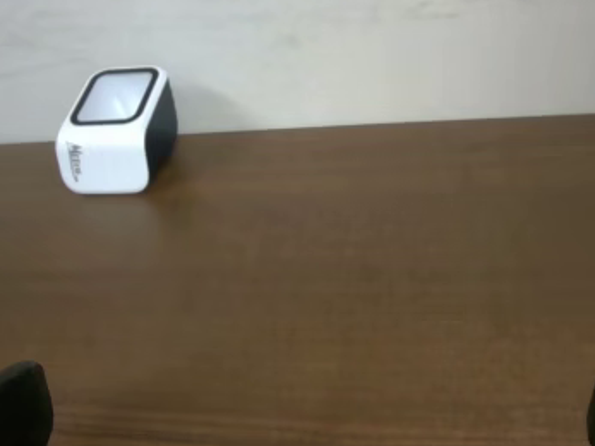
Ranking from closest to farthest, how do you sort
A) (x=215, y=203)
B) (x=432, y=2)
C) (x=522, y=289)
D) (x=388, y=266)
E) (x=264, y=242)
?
1. (x=522, y=289)
2. (x=388, y=266)
3. (x=264, y=242)
4. (x=215, y=203)
5. (x=432, y=2)

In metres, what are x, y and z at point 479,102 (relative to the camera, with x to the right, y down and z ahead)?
(0.201, -0.134, 0.600)

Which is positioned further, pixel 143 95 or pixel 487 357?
pixel 143 95

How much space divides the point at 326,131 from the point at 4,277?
34.8cm

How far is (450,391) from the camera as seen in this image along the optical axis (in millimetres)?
306

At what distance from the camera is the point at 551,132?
0.560 metres

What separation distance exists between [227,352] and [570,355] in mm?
202

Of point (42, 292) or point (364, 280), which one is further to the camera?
point (42, 292)

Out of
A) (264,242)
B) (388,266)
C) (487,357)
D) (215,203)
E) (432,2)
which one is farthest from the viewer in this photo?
(432,2)

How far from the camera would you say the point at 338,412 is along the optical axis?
0.997ft

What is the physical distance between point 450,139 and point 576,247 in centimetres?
20.7

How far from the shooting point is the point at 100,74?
58.4 centimetres

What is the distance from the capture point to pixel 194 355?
1.151 feet

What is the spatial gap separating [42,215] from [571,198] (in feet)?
1.552

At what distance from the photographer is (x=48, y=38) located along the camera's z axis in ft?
2.020

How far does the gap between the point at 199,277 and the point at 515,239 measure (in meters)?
0.238

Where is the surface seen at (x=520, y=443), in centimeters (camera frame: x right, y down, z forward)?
(11.0, 10.8, 27.6)

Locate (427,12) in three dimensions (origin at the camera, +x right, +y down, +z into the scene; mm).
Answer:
(134, -216, 555)

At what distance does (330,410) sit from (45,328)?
0.209 m

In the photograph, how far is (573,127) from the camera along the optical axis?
0.566m

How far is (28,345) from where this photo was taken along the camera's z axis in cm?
37.6

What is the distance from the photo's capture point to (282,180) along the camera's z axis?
53.3 centimetres

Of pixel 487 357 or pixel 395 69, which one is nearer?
pixel 487 357
